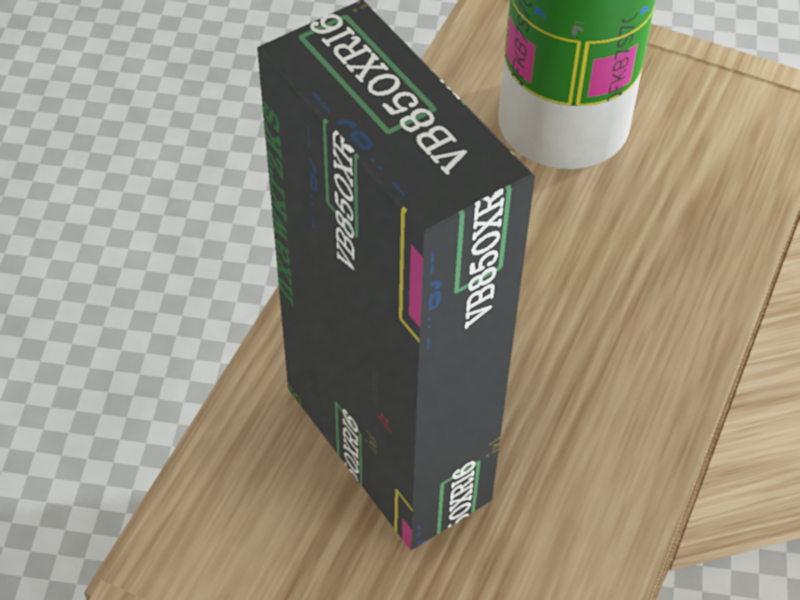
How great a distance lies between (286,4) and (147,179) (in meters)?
0.258

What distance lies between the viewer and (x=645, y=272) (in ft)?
2.012

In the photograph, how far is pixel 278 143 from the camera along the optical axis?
45.0 centimetres

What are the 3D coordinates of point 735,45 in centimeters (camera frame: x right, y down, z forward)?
(32.8, -24.9, 142.0)

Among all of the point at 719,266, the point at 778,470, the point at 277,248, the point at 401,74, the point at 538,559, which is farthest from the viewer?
the point at 778,470

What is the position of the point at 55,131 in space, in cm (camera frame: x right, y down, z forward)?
(-31.8, -15.6, 134.2)

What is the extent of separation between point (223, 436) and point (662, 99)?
26.4cm

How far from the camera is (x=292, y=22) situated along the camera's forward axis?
4.697 ft

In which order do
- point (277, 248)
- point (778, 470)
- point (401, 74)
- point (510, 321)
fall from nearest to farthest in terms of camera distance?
1. point (401, 74)
2. point (510, 321)
3. point (277, 248)
4. point (778, 470)

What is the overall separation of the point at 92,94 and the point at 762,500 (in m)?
0.728

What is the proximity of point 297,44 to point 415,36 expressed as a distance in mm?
1014

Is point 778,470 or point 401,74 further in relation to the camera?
point 778,470

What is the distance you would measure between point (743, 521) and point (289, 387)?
569 millimetres

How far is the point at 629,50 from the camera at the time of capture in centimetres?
59.8

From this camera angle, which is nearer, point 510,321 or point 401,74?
point 401,74

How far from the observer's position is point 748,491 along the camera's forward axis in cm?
100.6

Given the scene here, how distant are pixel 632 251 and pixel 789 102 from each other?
120mm

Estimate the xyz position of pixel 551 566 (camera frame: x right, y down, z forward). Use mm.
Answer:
(56, 98, 532)

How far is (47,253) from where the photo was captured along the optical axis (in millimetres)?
1257

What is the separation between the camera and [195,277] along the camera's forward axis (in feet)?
4.080

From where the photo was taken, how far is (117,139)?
1.337m

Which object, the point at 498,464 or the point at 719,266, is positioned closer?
the point at 498,464

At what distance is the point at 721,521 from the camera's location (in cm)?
103.5
